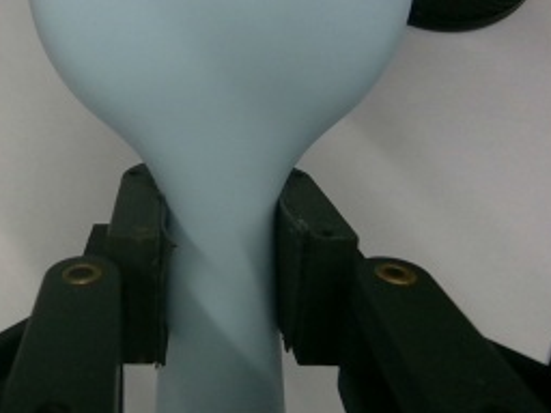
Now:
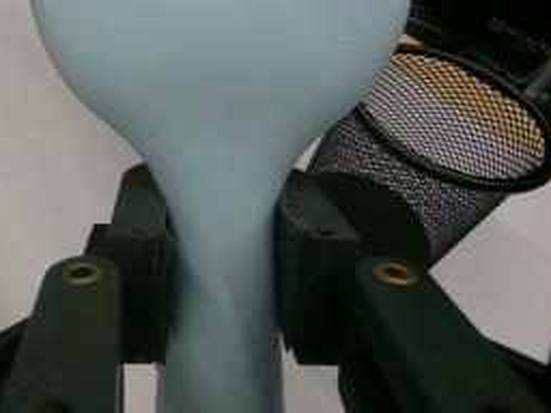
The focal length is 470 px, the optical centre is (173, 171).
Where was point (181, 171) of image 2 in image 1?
moved
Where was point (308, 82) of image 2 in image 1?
moved
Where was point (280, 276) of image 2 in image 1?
on the gripper
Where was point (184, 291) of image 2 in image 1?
moved
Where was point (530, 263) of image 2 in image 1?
out of view
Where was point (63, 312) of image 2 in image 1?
on the gripper
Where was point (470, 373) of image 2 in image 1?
on the gripper
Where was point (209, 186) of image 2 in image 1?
moved
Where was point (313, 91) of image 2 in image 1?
moved
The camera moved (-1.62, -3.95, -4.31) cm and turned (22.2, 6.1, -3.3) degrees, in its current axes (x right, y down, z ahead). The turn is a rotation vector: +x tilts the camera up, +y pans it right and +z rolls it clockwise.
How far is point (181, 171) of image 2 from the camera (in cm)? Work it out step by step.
Same point in image 1: it moved, so can't triangulate
Estimated depth ≈ 8.4 cm
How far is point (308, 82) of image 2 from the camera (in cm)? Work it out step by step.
Same point in image 1: it moved, so can't triangulate
Estimated depth ≈ 7.5 cm
